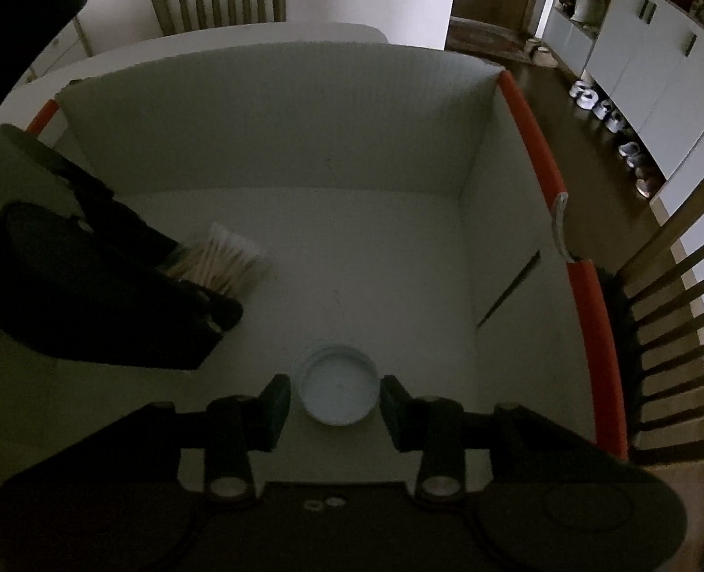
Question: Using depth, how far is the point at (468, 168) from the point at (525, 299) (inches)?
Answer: 4.5 inches

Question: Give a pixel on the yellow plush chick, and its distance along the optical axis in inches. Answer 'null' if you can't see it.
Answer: null

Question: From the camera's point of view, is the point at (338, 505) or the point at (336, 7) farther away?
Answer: the point at (336, 7)

